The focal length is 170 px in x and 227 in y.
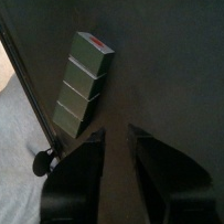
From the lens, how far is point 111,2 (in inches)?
8.11

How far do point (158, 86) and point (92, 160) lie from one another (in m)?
0.14

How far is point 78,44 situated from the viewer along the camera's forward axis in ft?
0.64

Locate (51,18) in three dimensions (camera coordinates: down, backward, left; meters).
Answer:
(-0.096, -0.233, 0.083)

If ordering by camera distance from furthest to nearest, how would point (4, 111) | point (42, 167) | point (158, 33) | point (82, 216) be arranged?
point (4, 111) → point (42, 167) → point (158, 33) → point (82, 216)

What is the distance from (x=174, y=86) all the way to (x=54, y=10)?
172 mm

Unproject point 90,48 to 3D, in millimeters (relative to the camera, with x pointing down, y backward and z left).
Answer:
(-53, -193, 23)

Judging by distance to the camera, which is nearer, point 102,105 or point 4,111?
point 102,105

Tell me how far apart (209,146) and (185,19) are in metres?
0.11

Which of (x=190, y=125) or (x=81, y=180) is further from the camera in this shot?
(x=190, y=125)

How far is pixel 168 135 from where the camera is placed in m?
0.22

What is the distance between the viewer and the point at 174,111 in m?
0.21

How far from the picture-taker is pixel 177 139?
0.720 feet

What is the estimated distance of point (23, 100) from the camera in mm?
496

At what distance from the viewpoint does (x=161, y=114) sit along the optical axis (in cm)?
21.9

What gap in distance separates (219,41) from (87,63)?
14.0cm

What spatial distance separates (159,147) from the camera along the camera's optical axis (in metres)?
0.10

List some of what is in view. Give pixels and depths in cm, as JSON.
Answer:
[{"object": "green sushi roll", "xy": [81, 81], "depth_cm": 20.5}]
